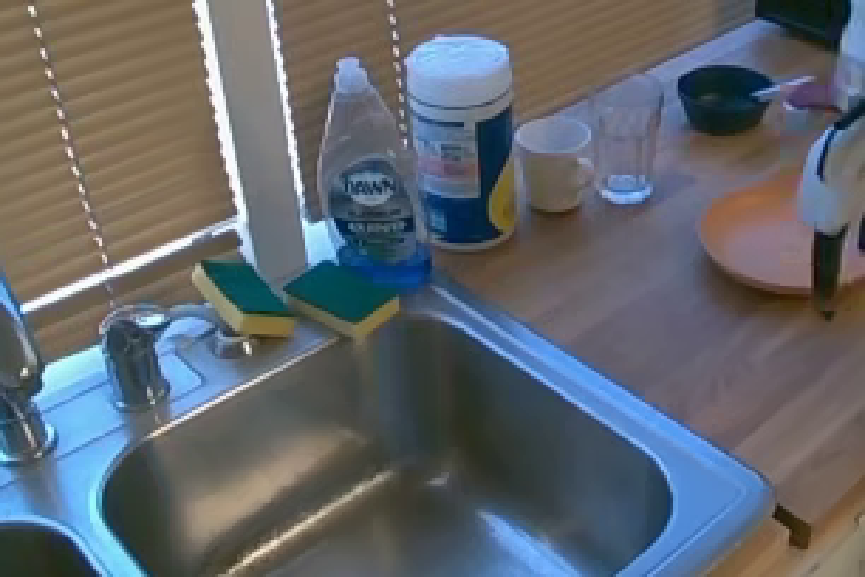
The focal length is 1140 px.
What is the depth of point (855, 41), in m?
0.892
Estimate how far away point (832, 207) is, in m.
0.892
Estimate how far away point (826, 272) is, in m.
0.982
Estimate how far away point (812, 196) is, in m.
0.899
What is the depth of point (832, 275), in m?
0.980
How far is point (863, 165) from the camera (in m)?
0.915
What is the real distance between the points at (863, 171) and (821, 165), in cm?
5.5
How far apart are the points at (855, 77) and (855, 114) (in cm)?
3.1
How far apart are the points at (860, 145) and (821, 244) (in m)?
0.117
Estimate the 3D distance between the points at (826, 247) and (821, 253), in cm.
1.1
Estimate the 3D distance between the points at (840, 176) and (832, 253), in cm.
10.7
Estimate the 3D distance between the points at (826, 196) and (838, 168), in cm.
2.6
